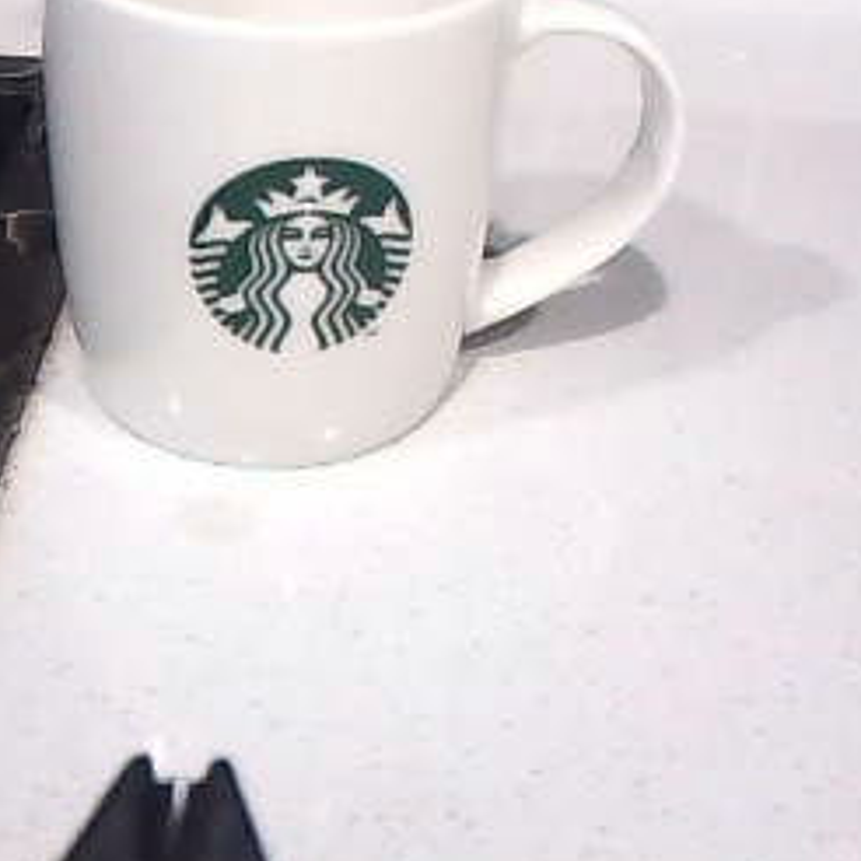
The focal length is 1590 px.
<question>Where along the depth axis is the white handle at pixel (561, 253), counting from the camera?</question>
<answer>Maybe 32.8cm.</answer>
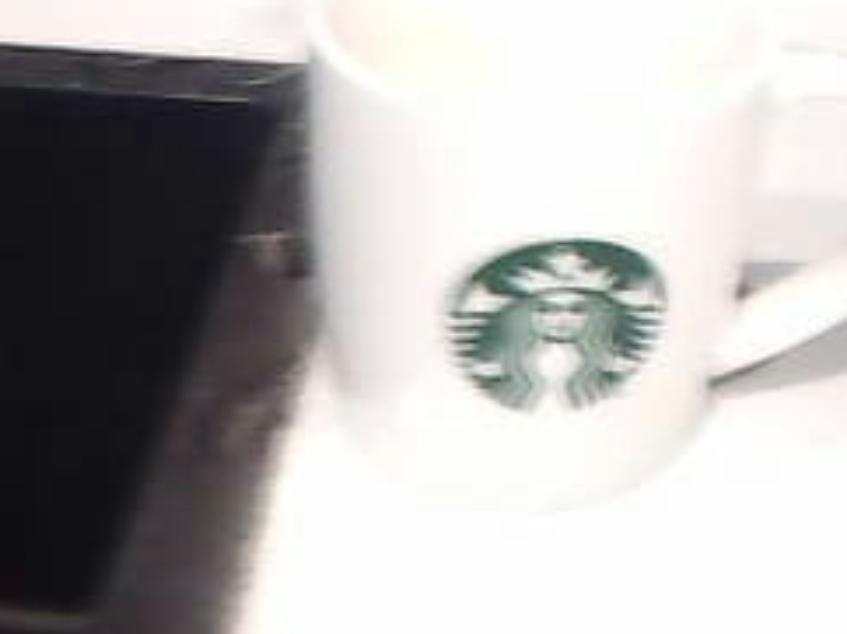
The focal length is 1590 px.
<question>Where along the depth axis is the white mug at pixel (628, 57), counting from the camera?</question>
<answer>Maybe 32.3cm.</answer>
